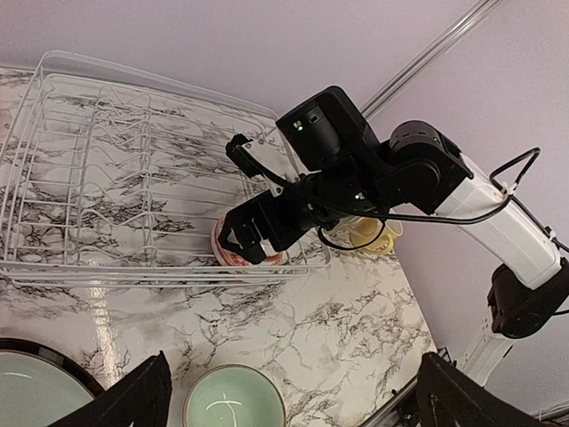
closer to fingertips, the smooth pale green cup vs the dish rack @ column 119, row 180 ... the smooth pale green cup
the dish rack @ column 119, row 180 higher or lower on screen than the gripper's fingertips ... higher
